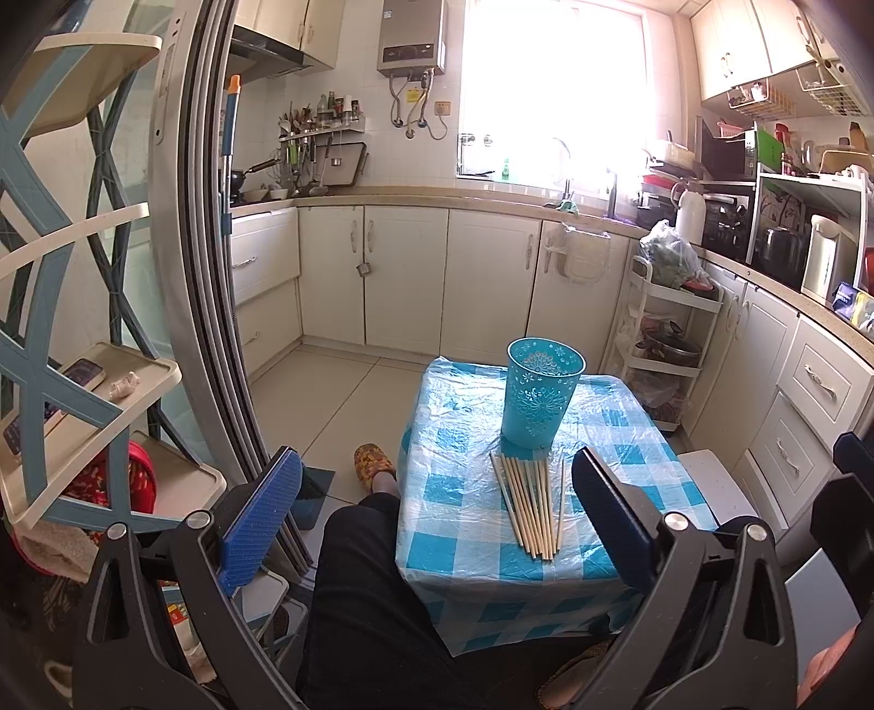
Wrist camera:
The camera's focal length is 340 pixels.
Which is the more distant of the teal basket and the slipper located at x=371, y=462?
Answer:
slipper
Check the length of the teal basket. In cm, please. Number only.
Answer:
19.2
